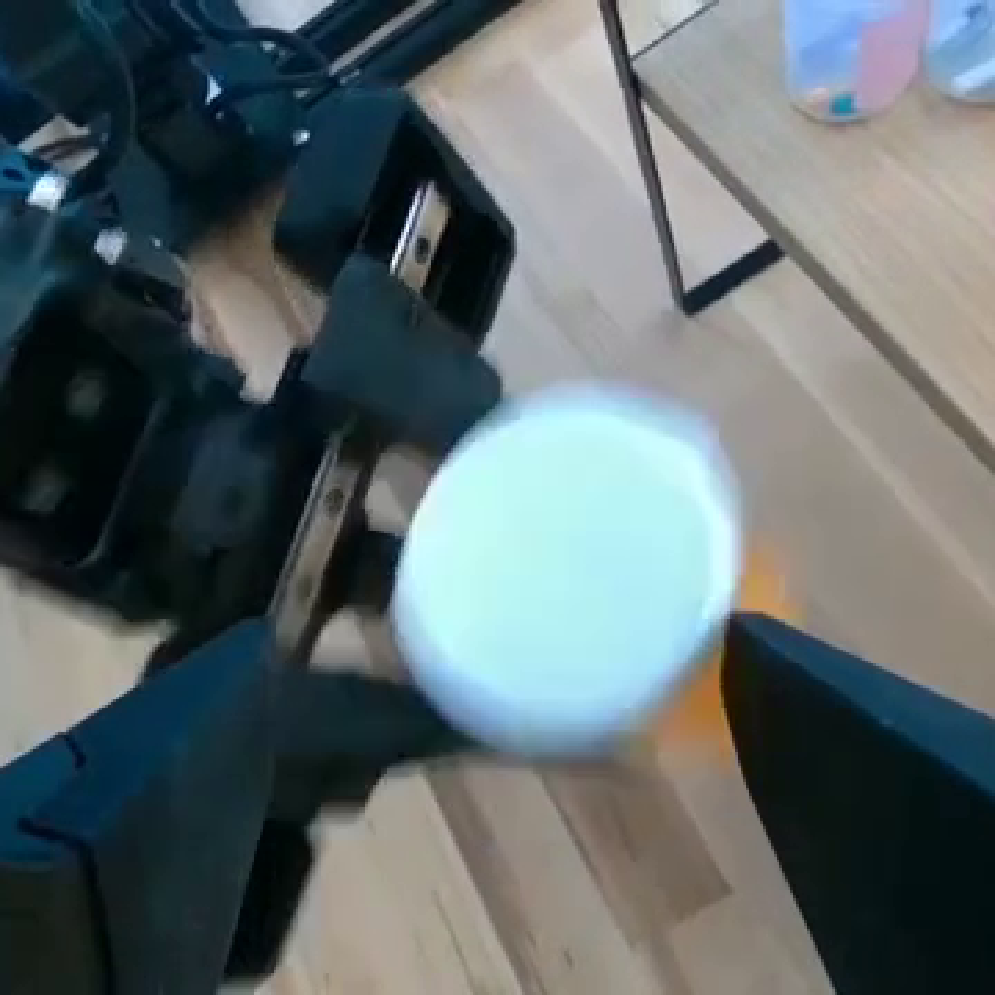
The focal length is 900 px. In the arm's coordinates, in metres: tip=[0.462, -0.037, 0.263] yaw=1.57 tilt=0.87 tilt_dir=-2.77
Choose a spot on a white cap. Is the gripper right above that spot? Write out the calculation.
White cap: pixel (570, 548)
Spot straight below the gripper: (518, 659)
Error right in the image ≈ 0.008 m
Error up in the image ≈ 0.013 m
Image right, in the arm's axes = (cos(yaw), sin(yaw)) = (cos(1.57), sin(1.57)) = (0.001, 1.000)
Image up, in the arm's axes = (-sin(yaw), cos(yaw)) = (-1.000, 0.001)
Move = error right * image right + error up * image up = 0.008 * (0.001, 1.000) + 0.013 * (-1.000, 0.001) = (-0.013, 0.008) m
Target = tip + move = (0.462, -0.037) + (-0.013, 0.008) = (0.449, -0.029) m
Length of the move = sqrt((-0.013)^2 + 0.008^2) = 0.015 m
Lined up (within 0.02 m)? 0.015 < 0.02, so yes
